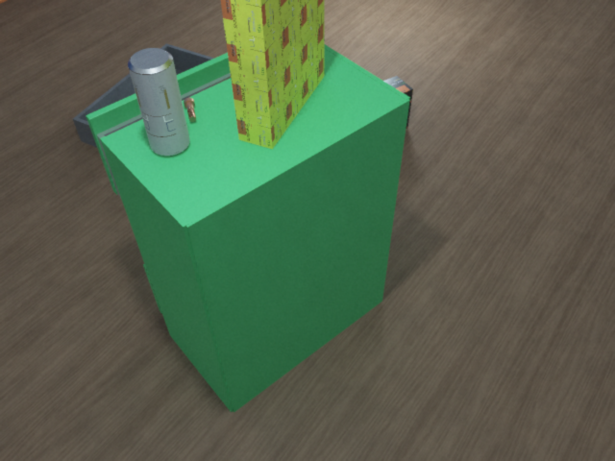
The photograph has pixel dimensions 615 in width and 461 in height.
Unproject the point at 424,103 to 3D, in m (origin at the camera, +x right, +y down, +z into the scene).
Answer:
(0.329, -0.359, 1.692)

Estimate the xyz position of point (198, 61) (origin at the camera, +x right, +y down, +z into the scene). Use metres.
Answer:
(-0.319, -0.493, 1.753)

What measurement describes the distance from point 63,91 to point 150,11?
1.610 ft

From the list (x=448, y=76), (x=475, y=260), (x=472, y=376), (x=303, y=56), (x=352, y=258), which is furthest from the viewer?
(x=448, y=76)

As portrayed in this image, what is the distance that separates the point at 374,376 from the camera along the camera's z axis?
113.8 cm

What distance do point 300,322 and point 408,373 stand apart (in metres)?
0.248

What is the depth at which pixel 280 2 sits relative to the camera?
0.689 m

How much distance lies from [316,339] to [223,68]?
1.721 ft

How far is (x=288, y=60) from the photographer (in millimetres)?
762

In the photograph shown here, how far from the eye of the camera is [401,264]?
131.4 cm

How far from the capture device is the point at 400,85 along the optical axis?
5.033 feet

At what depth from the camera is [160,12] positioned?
6.731ft

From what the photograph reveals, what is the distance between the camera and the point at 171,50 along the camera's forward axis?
1.775m

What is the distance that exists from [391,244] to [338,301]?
0.294 metres

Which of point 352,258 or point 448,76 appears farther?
point 448,76

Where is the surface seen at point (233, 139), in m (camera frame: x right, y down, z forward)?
(-0.101, -0.123, 0.815)

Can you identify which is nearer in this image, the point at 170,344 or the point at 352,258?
the point at 352,258

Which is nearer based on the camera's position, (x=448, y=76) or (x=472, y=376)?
(x=472, y=376)

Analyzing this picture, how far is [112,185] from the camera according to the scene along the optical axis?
0.971 m

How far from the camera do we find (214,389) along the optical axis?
3.637ft

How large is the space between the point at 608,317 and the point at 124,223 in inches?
42.35

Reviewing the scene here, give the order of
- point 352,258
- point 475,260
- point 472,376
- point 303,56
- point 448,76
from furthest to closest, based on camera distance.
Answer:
1. point 448,76
2. point 475,260
3. point 472,376
4. point 352,258
5. point 303,56

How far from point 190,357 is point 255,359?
178 mm
